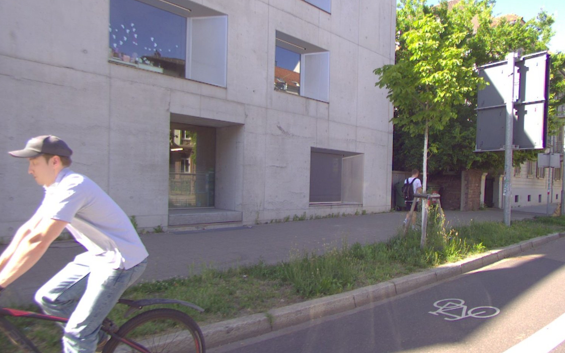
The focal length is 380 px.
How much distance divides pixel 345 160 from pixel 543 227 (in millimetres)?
7525

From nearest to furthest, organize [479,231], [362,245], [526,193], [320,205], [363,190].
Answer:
[362,245] < [479,231] < [320,205] < [363,190] < [526,193]

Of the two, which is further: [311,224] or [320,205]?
[320,205]

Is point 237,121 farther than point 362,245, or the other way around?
point 237,121

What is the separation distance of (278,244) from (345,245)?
1536 mm

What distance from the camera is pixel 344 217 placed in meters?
14.3

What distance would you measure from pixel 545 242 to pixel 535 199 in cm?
2018

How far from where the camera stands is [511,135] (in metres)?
12.7

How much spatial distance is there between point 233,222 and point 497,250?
7184 mm

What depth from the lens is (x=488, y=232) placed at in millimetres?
10426

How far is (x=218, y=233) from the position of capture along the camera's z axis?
9.90 metres

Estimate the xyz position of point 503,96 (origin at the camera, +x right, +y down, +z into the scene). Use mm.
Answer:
(8050, -2794, 13501)

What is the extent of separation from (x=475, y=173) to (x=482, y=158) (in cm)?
301

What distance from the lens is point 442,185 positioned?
20580 millimetres

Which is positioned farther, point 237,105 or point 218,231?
point 237,105

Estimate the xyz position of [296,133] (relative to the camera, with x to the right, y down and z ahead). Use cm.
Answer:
(50, -146, 1328)

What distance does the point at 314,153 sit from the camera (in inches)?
563

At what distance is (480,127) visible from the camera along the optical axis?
46.3 feet

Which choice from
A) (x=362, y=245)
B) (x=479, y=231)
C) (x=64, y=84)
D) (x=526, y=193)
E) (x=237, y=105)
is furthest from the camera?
(x=526, y=193)

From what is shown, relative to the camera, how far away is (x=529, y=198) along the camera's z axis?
86.0 feet

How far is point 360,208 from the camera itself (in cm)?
1582

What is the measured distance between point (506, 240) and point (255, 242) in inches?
242

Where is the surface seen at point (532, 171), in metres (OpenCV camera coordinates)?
(18.24, -0.32, 26.84)
